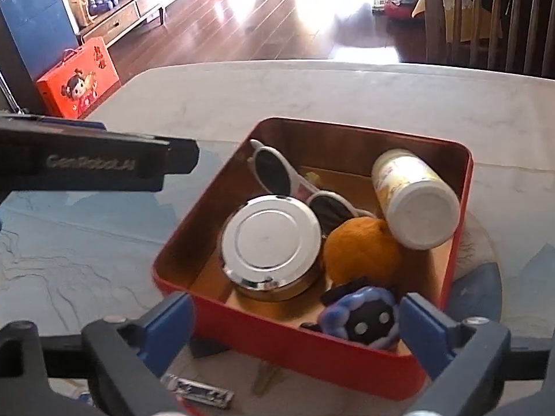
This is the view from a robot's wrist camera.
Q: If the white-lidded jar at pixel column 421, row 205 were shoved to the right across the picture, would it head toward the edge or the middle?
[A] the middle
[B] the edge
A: [B] the edge
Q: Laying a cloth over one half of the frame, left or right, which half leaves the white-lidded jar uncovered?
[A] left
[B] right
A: [A] left
